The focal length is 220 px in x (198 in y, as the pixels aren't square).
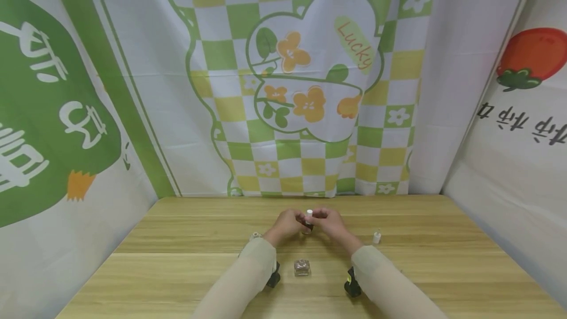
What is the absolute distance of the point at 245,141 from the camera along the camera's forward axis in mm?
616

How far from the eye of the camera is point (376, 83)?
0.56 metres

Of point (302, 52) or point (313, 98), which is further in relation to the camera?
point (313, 98)

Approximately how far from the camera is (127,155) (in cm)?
64.3

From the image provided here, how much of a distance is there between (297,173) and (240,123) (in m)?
0.24

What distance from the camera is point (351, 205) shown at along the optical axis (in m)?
0.71

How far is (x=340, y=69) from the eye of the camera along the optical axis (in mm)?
511

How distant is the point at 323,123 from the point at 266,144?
0.17 metres

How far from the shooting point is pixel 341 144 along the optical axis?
0.63 meters

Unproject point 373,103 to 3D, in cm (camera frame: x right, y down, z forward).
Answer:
(22.6, -16.9, 59.1)

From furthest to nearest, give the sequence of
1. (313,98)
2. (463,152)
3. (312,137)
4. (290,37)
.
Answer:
1. (463,152)
2. (312,137)
3. (313,98)
4. (290,37)

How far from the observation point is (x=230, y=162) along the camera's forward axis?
68.9 centimetres

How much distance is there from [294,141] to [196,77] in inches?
12.02

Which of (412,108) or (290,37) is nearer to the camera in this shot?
(290,37)

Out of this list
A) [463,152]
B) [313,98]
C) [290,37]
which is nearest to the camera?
[290,37]

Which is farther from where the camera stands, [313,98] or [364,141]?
[364,141]

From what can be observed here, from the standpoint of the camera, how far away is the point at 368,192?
76.1 cm

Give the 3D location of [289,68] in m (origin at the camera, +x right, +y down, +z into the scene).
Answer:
(-0.002, -0.239, 0.516)

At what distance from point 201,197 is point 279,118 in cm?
42.6

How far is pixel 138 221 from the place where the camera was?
654 millimetres

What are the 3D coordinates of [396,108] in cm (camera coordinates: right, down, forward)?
(28.7, -15.2, 58.6)

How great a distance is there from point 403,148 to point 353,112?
8.38 inches

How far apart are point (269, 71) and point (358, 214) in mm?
518
